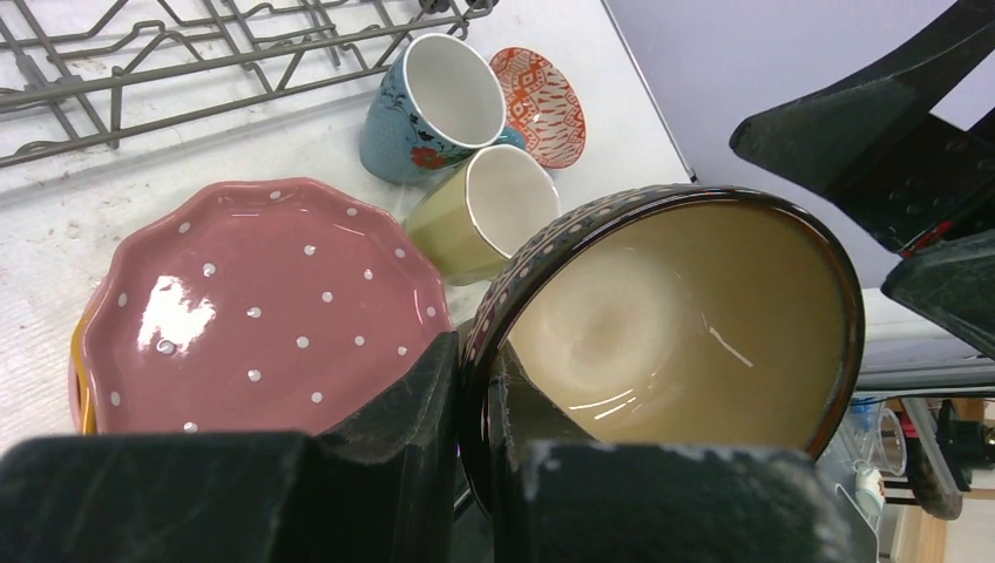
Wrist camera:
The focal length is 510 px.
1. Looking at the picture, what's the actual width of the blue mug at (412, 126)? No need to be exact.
0.10 metres
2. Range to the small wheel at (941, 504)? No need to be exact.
It's 1.30 metres away.
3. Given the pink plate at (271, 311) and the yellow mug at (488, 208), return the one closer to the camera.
The pink plate.
